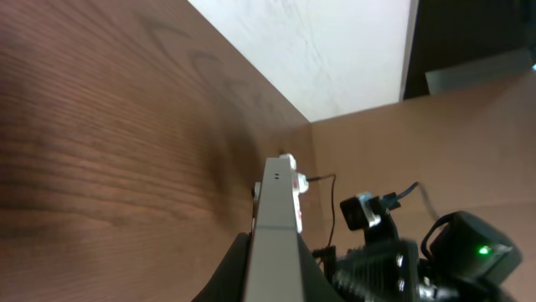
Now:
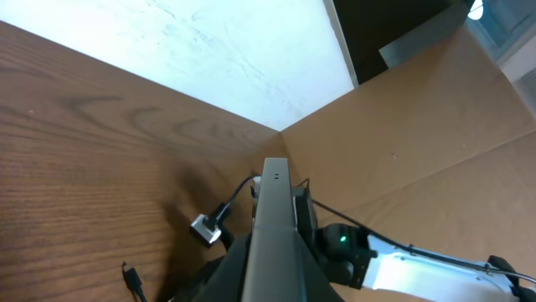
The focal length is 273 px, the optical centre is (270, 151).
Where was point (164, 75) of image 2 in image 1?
[231, 29]
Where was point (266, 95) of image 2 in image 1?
[315, 81]
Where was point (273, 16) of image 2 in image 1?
[357, 0]
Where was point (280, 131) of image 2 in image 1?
[310, 122]
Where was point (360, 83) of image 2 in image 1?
[405, 98]
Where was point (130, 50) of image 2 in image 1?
out of view
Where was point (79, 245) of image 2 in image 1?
[126, 160]
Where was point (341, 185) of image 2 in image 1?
[355, 192]
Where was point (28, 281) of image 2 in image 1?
[81, 176]
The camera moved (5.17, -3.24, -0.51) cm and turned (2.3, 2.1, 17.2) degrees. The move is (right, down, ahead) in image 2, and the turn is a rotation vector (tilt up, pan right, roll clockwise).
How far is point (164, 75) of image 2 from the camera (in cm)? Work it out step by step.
In image 1: (231, 29)
Lens distortion: small
With the camera's turn undone = (231, 29) rotated by (-2.3, -2.1, -17.2) degrees = (189, 59)
Disparity in x = 189 - 164 = 25 px
Pixels from centre = 189 - 270 = -81 px
Depth = (focal length · move right - pixels from centre · move ahead) / disparity = (273 · 5.17 - (-81) · (-0.51)) / 25 = (1411.41 - 41.31) / 25 = 1370.1 / 25 = 54.8 cm
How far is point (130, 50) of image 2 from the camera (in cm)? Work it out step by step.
In image 1: out of view, so can't triangulate
Estimated depth ≈ 45.3 cm
